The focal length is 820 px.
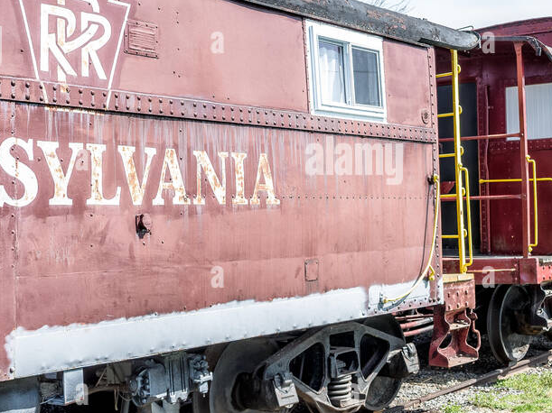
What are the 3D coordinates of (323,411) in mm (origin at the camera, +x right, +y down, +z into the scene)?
(414, 1755, 6980)

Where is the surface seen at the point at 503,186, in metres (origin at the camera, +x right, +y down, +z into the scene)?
(2.81, -0.25, 9.86)

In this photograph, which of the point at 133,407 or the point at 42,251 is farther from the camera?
the point at 133,407

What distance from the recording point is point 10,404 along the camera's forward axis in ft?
14.9

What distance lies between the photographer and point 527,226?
9134mm

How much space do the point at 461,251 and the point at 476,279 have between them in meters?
0.84

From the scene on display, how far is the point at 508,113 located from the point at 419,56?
2843 millimetres

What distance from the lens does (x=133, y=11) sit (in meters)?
4.94

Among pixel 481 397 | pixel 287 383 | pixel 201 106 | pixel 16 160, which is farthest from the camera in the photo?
pixel 481 397

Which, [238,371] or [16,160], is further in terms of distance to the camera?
[238,371]

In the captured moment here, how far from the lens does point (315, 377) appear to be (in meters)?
6.89

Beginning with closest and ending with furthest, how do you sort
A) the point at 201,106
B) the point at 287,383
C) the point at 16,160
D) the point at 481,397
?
the point at 16,160, the point at 201,106, the point at 287,383, the point at 481,397

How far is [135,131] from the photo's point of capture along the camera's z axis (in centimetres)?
486

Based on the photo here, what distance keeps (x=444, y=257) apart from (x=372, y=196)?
9.43 ft

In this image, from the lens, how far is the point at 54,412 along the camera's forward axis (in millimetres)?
8277

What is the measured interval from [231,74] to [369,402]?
3568mm

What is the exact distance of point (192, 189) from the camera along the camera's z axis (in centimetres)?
516

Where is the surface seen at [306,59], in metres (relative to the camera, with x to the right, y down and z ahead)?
(0.23, -1.09, 6.09)

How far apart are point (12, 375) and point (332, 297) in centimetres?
263

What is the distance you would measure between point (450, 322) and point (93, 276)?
425 centimetres

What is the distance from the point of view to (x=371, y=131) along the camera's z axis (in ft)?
21.8

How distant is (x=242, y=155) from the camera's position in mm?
5490

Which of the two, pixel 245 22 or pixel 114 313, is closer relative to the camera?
pixel 114 313
